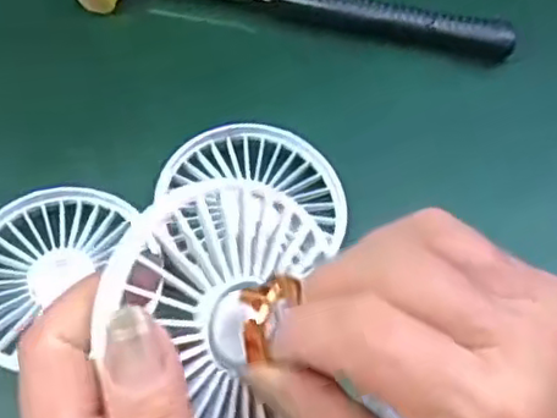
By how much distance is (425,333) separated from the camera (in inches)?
7.68

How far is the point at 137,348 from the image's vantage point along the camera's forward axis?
20.4 cm

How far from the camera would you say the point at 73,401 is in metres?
0.203

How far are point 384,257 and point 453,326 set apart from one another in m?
0.025

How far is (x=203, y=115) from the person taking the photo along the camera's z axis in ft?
1.442

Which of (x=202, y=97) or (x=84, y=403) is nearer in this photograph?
(x=84, y=403)

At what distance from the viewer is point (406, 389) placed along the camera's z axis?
191mm

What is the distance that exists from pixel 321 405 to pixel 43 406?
0.074 m

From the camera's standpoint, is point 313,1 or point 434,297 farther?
point 313,1

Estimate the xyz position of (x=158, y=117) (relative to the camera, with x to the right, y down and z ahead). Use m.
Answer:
(-0.068, -0.051, 0.434)

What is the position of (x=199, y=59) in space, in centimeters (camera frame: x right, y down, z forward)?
(-4.5, -8.6, 44.0)

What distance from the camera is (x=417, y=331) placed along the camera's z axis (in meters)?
0.195

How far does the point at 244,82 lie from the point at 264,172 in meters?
0.080

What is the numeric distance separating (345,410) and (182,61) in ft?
0.903

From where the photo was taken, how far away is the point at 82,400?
0.669ft

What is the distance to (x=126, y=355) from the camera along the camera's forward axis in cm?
20.3

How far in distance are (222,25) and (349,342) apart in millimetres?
285

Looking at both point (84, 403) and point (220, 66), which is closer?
point (84, 403)

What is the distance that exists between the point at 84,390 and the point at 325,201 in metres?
0.198

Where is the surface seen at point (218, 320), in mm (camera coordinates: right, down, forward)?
(-18, 33, 232)

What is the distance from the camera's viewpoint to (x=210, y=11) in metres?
0.441
